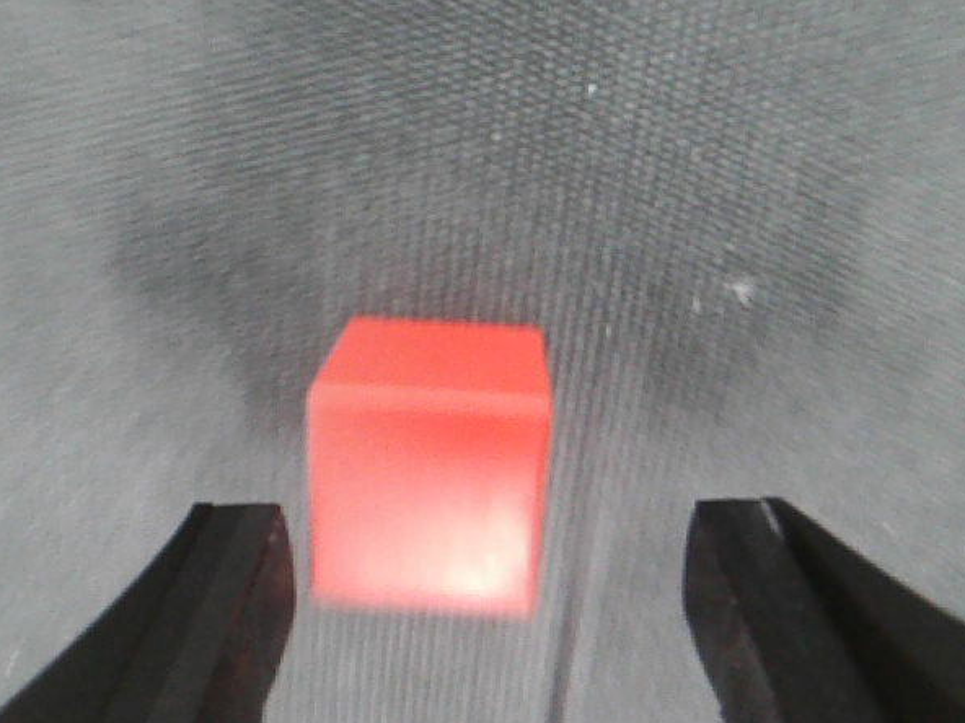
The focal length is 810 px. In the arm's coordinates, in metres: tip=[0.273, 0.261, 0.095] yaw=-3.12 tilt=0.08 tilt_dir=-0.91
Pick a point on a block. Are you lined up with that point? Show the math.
Block: at (427, 469)
Where the gripper would land: (479, 537)
Error right in the image ~ -0.007 m
Error up in the image ~ 0.017 m
Image right, in the arm's axes = (cos(yaw), sin(yaw)) = (cos(-3.12), sin(-3.12)) = (-1.000, -0.022)
Image up, in the arm's axes = (-sin(yaw), cos(yaw)) = (0.022, -1.000)
Move = error right * image right + error up * image up = -0.007 * (-1.000, -0.022) + 0.017 * (0.022, -1.000) = (0.007, -0.017) m
Target = tip + move = (0.273, 0.261) + (0.007, -0.017) = (0.280, 0.244) m
Distance to move = sqrt(0.007**2 + (-0.017)**2) = 0.018 m
Lined up (within 0.02 m)? 0.018 < 0.02, so yes
